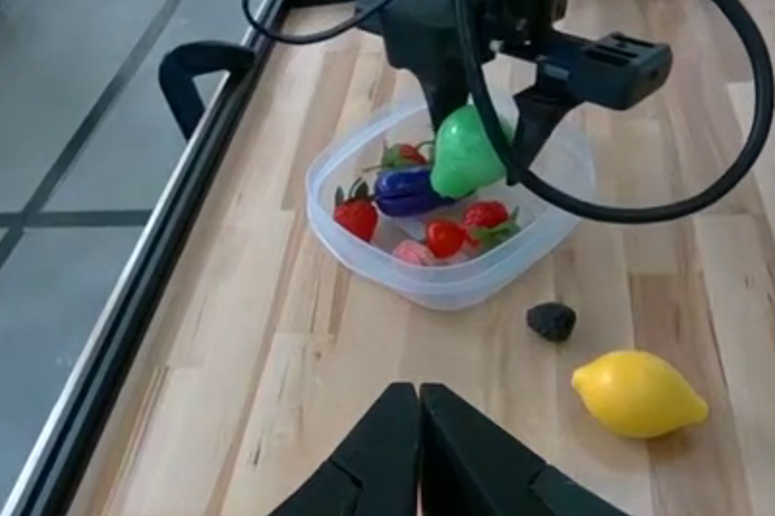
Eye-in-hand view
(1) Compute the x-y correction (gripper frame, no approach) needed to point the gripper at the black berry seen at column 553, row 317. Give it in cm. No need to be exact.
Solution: 10 centimetres to the right, 8 centimetres down
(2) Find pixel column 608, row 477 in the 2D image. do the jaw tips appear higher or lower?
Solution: higher
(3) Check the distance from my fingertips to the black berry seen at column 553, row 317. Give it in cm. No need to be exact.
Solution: 28 centimetres
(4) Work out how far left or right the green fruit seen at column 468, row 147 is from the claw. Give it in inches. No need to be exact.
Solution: 2 inches to the right
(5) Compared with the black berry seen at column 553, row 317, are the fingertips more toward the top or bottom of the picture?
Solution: bottom
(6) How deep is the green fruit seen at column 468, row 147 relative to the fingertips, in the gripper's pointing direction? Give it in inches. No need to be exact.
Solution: 12 inches
